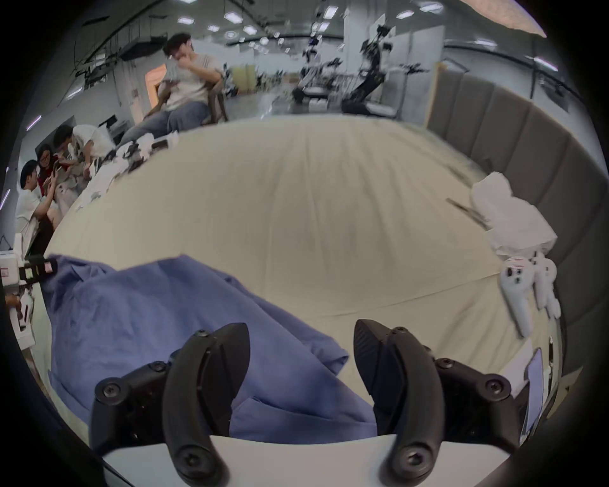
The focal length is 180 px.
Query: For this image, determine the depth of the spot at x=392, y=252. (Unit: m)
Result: It's roughly 0.207 m from the lens.
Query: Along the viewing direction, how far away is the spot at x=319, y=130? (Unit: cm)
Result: Roughly 48.1 cm.
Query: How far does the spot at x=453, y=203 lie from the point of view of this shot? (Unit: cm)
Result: 27.4 cm, roughly.
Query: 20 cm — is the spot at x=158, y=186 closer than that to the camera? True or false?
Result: False.
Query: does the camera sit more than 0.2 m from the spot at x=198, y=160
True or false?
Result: True.
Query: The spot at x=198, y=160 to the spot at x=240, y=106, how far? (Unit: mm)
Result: approx 4236 mm
